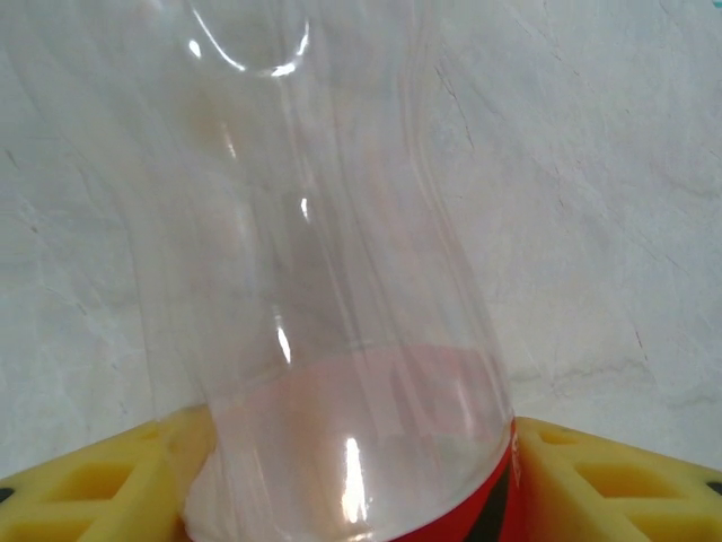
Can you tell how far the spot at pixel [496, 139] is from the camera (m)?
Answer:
Roughly 0.233 m
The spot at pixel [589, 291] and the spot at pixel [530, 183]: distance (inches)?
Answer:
Roughly 2.7 in
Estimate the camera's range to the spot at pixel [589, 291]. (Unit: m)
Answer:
Roughly 0.242 m
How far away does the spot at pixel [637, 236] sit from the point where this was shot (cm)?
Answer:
Roughly 26.0 cm
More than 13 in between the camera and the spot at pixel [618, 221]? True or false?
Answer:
False
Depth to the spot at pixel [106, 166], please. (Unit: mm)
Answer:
Roughly 167 mm
